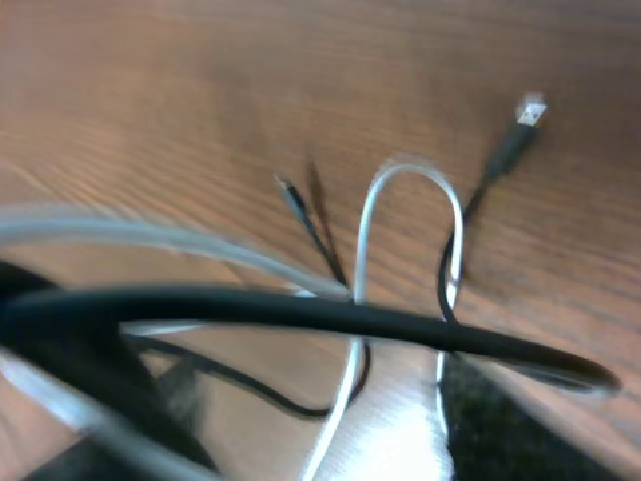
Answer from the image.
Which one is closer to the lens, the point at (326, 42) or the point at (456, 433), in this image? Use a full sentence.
Comparing the point at (326, 42) with the point at (456, 433), the nearer to the camera is the point at (456, 433).

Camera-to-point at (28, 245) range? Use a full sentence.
The point at (28, 245) appears at a camera distance of 18.0 inches.

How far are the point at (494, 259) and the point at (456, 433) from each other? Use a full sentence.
The actual distance between the point at (494, 259) and the point at (456, 433) is close to 6.1 inches.

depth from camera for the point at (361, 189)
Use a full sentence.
The depth of the point at (361, 189) is 10.6 inches.

